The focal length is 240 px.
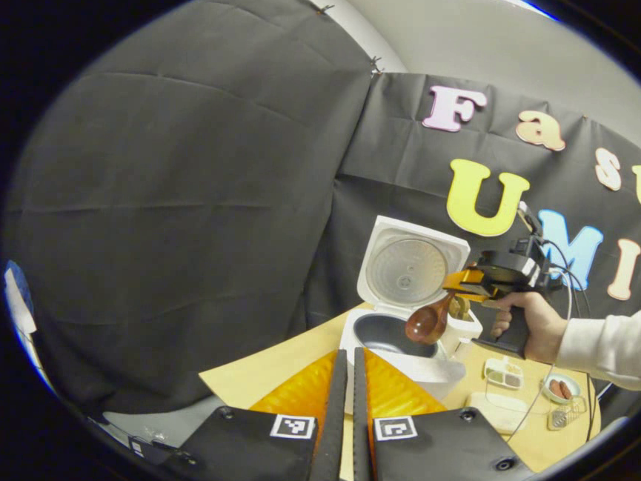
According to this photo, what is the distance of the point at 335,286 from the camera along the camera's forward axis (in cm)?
118.1

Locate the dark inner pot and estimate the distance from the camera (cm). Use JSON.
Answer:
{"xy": [387, 333], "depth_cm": 58.1}

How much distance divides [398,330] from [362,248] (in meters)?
0.555

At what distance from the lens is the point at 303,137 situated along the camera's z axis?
907 millimetres

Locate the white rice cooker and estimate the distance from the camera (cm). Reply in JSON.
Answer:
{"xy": [424, 368], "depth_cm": 33.3}

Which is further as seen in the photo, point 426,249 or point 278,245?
point 278,245

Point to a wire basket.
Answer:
[565,416]

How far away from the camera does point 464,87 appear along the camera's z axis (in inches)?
32.33

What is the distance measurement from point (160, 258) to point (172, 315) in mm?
247

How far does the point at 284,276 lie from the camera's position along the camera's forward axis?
1.065 m

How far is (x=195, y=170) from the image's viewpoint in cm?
62.9

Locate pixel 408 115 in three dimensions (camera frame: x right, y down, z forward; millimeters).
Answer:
(425, -741, 1005)

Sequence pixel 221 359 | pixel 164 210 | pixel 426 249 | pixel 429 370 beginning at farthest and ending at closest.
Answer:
pixel 221 359 > pixel 164 210 > pixel 426 249 > pixel 429 370

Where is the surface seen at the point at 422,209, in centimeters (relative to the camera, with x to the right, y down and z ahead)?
(44.3, -16.0, 96.0)

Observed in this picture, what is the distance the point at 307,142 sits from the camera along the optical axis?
932 mm

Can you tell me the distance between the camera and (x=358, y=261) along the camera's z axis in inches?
42.98

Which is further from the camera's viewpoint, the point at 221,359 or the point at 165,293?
the point at 221,359

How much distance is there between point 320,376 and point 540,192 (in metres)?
1.111

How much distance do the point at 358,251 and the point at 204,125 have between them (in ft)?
2.868

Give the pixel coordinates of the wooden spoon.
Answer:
(427,322)

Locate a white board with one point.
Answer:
[498,412]

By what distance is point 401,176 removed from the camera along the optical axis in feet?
3.354
